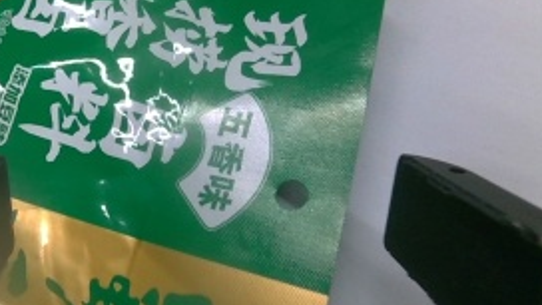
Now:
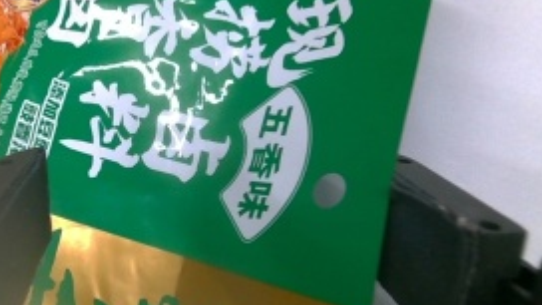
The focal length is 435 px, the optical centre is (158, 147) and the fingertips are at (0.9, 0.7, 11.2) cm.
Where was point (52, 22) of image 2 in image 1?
[18, 12]
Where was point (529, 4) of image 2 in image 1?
[445, 25]
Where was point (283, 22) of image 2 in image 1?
[241, 30]
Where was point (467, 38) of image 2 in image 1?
[397, 51]
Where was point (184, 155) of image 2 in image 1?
[140, 142]
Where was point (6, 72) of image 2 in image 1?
out of view
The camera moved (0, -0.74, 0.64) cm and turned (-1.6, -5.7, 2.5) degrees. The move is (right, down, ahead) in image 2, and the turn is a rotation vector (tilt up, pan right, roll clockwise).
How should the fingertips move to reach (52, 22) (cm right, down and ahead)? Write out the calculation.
Same point in image 1: (18, 12)
Lens distortion: small, but there's too little parallax to triangulate reliably
Depth by eye ~ 15.2 cm
Right of the camera = (x - centre x) * depth / focal length = (52 - 158) * 15.2 / 435 = -3.7 cm
Down from the camera = (y - centre y) * depth / focal length = (22 - 147) * 15.2 / 435 = -4.4 cm
Offset = (right, down, depth) - fingertips = (-3.7, -4.4, 15.2) - (0.9, 0.7, 11.2) = (-4.6, -5.1, 4.0) cm
Is that point where the fingertips would close? no
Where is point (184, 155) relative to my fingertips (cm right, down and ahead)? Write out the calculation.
Same point in image 1: (140, 142)
Lens distortion: small
Without the rotation = (140, 142) rotated by (1.6, 5.7, -2.5) degrees = (183, 130)
Parallax in y = 130 - 155 = -25 px
Pixels from centre = 130 - 147 = -17 px
Depth = (focal length * move down - pixels from centre * move ahead) / parallax = (435 * (-0.74) - (-17) * 0.64) / (-25) = (-321.9 - (-10.88)) / (-25) = -311.02 / (-25) = 12.4 cm
Right of the camera = (x - centre x) * depth / focal length = (184 - 158) * 12.4 / 435 = 0.7 cm
Down from the camera = (y - centre y) * depth / focal length = (155 - 147) * 12.4 / 435 = 0.2 cm
Offset = (right, down, depth) - fingertips = (0.7, 0.2, 12.4) - (0.9, 0.7, 11.2) = (-0.2, -0.5, 1.2) cm
Is that point where the fingertips would close? maybe
